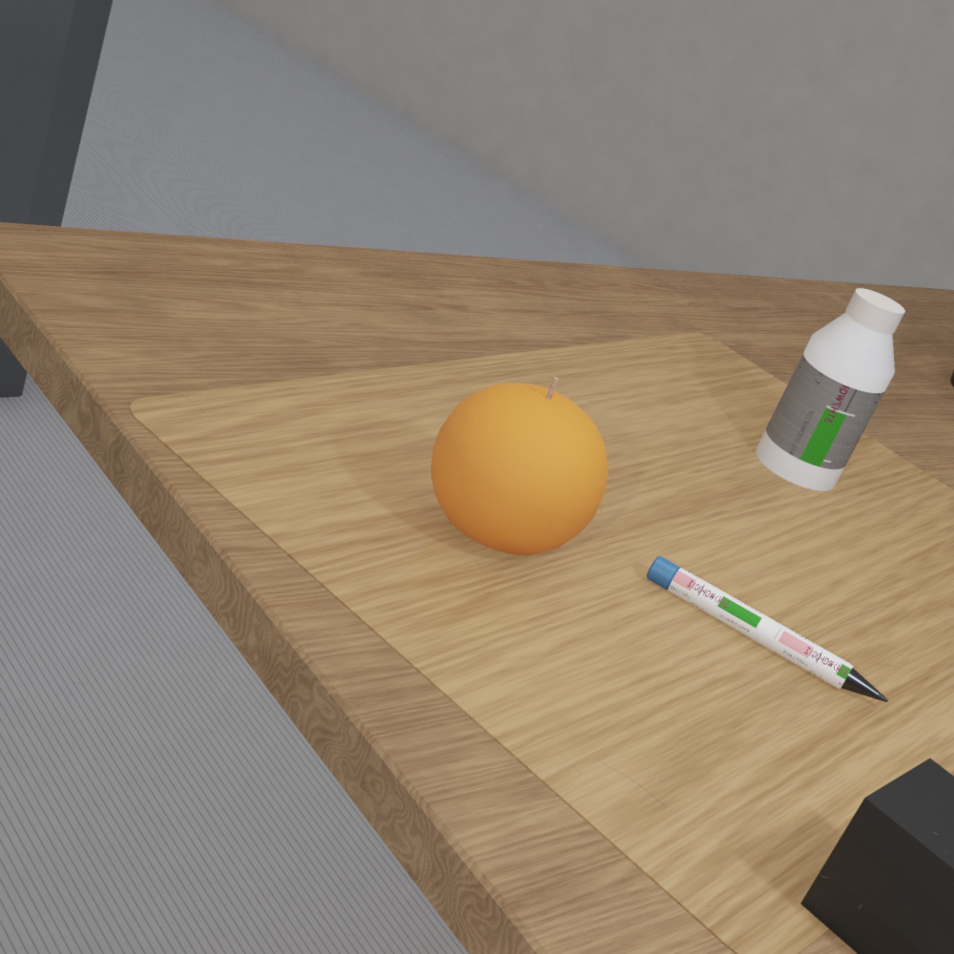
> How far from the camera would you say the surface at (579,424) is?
about 64.2 centimeters
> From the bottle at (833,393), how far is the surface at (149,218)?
about 212.4 centimeters
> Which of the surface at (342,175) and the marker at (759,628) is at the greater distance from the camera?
the surface at (342,175)
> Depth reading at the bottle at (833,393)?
about 83.3 centimeters
